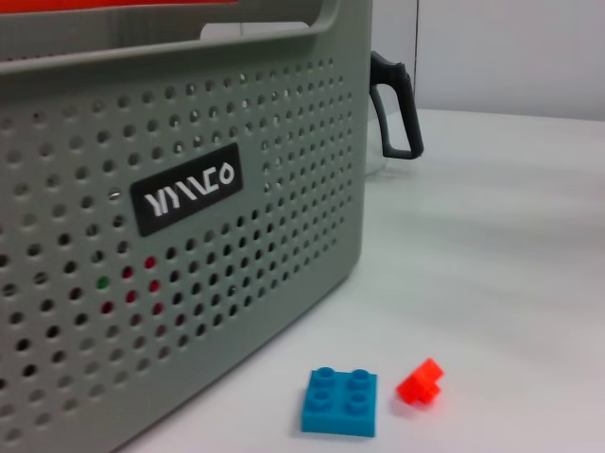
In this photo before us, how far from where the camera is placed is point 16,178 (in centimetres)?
17.8

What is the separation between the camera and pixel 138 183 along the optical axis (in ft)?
0.693

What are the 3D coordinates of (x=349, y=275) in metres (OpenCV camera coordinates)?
(0.035, 0.030, 0.385)

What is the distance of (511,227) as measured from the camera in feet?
1.475

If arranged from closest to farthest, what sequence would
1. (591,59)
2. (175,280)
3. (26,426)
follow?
(26,426)
(175,280)
(591,59)

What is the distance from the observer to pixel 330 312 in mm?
342

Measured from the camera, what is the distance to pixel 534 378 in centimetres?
27.8

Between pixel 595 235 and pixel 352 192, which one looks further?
pixel 595 235

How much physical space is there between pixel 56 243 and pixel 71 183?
21mm

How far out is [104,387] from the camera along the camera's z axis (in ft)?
0.721

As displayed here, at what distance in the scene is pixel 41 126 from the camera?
18.0 cm

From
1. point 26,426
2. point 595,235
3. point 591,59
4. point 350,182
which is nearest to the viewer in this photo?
point 26,426

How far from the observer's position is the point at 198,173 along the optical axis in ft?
0.767

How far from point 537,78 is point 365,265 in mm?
588

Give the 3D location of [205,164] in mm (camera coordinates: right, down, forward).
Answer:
(-37, -27, 236)

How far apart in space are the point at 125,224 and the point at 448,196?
373 millimetres

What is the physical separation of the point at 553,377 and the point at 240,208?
0.170m

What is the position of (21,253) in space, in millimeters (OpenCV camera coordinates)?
(-87, 7, 184)

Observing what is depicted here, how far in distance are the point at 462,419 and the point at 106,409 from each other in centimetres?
15.0

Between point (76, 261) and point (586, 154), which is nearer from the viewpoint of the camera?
point (76, 261)

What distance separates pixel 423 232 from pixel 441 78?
537 millimetres

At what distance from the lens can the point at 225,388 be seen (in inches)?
11.07
